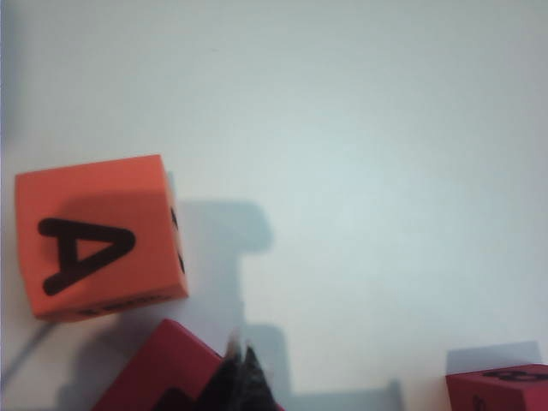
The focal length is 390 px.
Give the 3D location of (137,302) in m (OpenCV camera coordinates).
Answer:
(-0.055, 0.038, 0.152)

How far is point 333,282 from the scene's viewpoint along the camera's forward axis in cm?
19.3

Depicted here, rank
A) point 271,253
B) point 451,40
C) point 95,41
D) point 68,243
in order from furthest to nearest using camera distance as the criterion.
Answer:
point 451,40 > point 95,41 > point 271,253 > point 68,243

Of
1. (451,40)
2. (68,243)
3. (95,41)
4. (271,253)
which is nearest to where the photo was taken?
(68,243)

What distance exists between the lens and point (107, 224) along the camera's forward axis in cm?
13.4

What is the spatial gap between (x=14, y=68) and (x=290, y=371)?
0.21 m

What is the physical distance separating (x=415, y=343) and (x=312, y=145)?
0.11 metres

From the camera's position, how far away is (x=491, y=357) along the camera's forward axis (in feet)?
0.63

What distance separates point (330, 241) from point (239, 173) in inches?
2.31

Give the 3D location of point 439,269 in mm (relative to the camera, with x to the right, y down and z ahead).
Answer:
(84, 34, 203)

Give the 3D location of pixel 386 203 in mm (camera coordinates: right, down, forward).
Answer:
(58, 0, 210)

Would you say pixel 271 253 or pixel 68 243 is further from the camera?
pixel 271 253

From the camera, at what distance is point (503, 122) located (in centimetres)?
23.9

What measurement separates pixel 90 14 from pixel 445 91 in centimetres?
21.2

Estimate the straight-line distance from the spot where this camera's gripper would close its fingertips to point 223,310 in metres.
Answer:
0.09

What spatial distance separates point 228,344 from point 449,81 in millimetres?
201

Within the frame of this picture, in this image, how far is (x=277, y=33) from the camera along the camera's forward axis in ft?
0.77

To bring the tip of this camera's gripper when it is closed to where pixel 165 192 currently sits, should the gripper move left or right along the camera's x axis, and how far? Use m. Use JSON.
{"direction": "left", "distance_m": 0.032}

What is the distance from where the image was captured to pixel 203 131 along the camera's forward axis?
0.681ft

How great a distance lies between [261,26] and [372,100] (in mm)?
80

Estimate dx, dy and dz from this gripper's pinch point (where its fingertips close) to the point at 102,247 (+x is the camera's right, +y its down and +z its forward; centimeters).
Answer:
(-5.0, -2.2, 3.6)

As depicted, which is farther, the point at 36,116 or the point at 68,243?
the point at 36,116

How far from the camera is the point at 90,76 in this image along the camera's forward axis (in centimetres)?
20.7

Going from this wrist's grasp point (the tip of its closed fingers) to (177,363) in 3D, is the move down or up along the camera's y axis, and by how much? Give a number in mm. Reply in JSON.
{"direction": "down", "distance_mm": 21}

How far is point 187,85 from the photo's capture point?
0.21 m

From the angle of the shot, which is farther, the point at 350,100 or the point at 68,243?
the point at 350,100

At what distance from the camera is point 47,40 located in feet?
0.69
